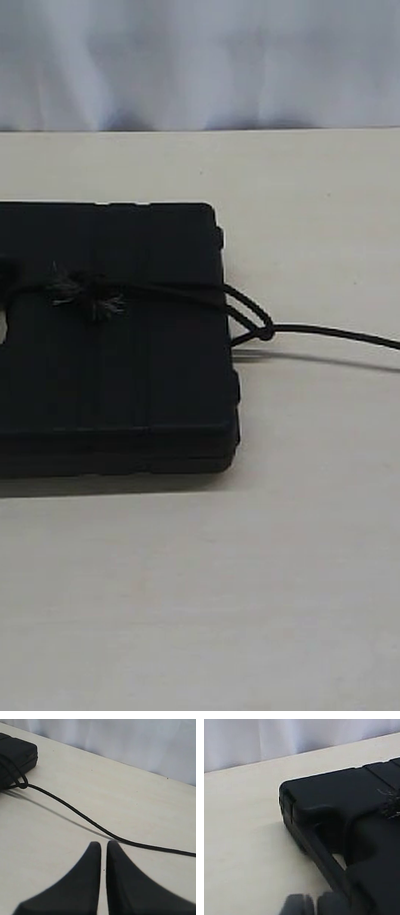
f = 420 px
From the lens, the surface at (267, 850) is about 478 mm away.
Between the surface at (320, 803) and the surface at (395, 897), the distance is 163 mm.
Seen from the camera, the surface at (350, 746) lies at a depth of 732 mm.
